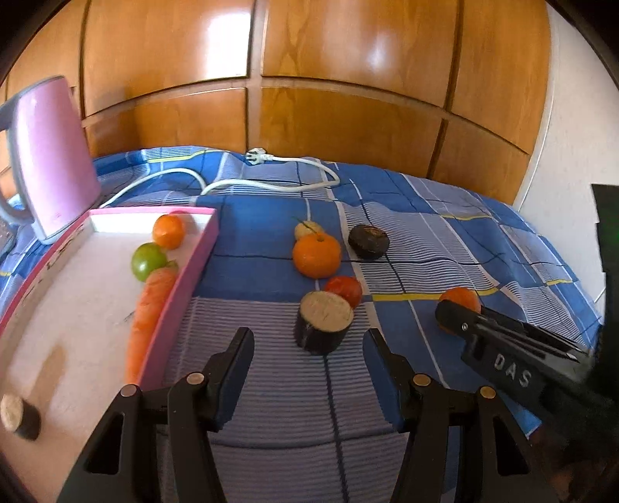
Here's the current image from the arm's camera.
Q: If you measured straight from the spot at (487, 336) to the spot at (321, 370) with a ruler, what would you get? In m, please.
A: 0.098 meters
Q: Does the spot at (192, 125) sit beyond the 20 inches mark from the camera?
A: no
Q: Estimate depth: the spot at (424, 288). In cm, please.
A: 20.3 centimeters
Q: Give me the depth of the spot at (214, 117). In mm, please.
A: 338 millimeters
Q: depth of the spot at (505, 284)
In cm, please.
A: 20.4 centimeters
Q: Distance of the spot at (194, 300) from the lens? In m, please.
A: 0.166 meters
